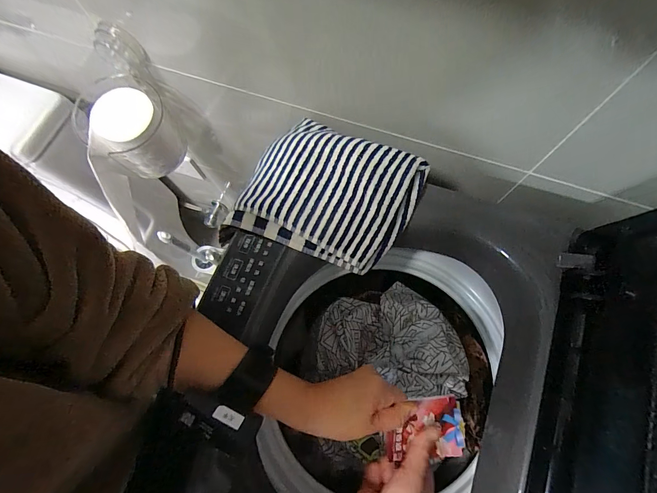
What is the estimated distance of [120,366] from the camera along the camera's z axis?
0.25 meters

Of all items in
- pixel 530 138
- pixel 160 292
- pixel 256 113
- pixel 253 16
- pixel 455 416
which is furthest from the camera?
pixel 256 113

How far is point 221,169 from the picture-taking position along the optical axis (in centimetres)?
75.0

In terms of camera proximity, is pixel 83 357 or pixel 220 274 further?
pixel 220 274

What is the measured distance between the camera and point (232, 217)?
0.41 metres

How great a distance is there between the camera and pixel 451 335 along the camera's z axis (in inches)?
21.03

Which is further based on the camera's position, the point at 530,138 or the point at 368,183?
the point at 530,138

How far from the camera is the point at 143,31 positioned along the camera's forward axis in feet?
1.50

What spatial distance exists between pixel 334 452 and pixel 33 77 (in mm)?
852

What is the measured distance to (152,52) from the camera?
1.600ft

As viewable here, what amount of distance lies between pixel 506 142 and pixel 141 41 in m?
0.53

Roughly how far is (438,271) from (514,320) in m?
0.12

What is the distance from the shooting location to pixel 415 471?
30.6 centimetres

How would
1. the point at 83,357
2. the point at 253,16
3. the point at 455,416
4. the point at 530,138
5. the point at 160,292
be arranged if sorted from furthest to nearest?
the point at 530,138
the point at 253,16
the point at 455,416
the point at 160,292
the point at 83,357

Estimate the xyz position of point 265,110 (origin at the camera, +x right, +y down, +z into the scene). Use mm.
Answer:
(-92, -201, 498)

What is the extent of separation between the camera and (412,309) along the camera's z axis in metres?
0.54

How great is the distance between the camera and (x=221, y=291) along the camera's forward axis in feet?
1.27

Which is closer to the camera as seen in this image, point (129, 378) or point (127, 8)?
point (129, 378)

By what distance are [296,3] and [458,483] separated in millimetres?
604

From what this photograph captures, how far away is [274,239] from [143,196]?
2.653 feet

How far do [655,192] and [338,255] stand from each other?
0.36m

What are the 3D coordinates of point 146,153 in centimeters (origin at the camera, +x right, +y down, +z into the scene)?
(-27.8, -14.2, 52.0)

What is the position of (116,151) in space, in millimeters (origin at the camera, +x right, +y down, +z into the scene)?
(-305, -137, 492)
